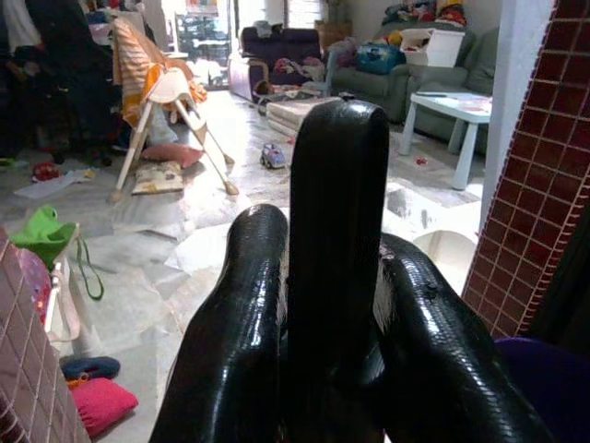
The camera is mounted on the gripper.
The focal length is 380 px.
between point (529, 102) and point (142, 424) which is further from camera Point (142, 424)
between point (529, 194) and point (161, 288) which is further from camera Point (161, 288)
between point (69, 324) and point (341, 117) which is further from camera Point (69, 324)
what depth is point (555, 293) at About 819 mm
Checking: how far is point (69, 324) from point (529, 102)? About 1082 mm
Find the real distance, not the image one, between point (341, 117) and point (142, 424). About 1127 mm
